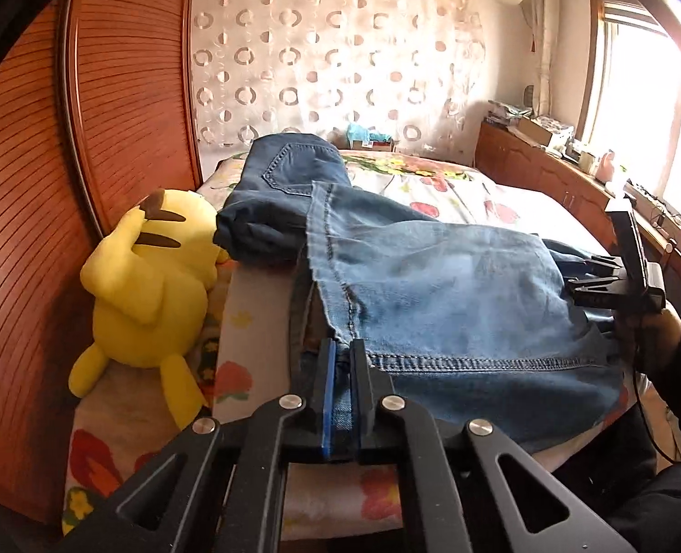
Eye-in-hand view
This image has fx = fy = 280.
Depth of the back pocket seen at column 282, row 170 from the viewer? Reply in plain English.

I'd estimate 35.9 centimeters.

For this photo, is the yellow plush toy seen at column 144, row 284 or the wooden cabinet seen at column 555, row 170 closer to the camera? Reply in plain English.

That's the yellow plush toy.

Distance from the fruit-and-flower sheet seen at column 464, row 193 to the back pocket seen at column 282, row 170? Reply in plain English.

I get 31.4 centimeters.

If you measured from the camera, how much farther would point column 231, row 169 be than the fruit-and-flower sheet seen at column 464, row 193? Reply in plain English.

63.8 centimeters, approximately.

